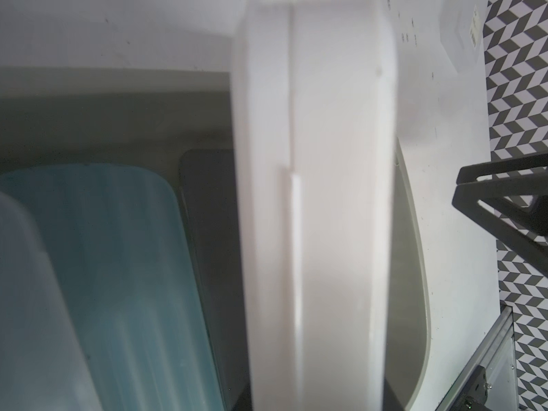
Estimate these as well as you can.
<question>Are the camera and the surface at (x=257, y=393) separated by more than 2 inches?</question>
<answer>yes</answer>
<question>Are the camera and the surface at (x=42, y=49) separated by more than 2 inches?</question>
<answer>yes</answer>
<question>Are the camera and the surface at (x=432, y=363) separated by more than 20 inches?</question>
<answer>no</answer>
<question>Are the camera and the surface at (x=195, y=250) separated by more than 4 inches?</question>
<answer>yes</answer>
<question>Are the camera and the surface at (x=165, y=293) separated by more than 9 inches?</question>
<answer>no</answer>
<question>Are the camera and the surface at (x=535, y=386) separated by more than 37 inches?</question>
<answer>no</answer>
